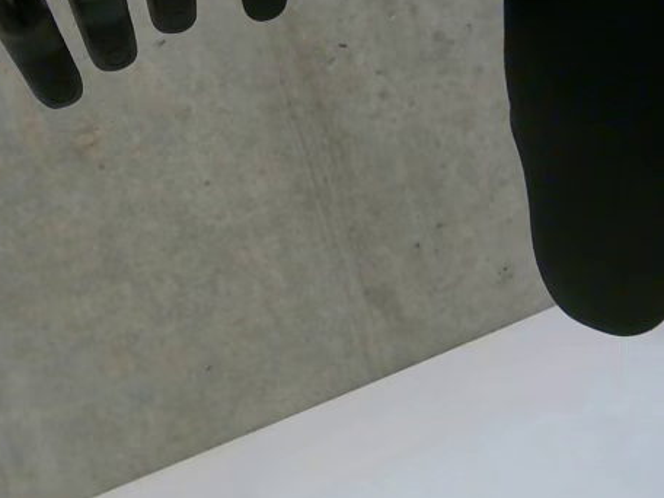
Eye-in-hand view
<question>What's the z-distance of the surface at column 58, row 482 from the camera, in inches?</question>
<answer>26.5 inches</answer>
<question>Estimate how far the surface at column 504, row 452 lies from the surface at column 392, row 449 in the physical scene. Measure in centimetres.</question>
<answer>11.6 centimetres</answer>
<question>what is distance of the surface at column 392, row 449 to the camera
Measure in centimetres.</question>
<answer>61.6 centimetres</answer>
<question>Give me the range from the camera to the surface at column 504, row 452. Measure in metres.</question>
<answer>0.558 metres</answer>
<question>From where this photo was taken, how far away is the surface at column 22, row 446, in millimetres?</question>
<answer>655 millimetres</answer>
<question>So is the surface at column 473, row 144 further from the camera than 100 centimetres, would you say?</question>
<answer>no</answer>
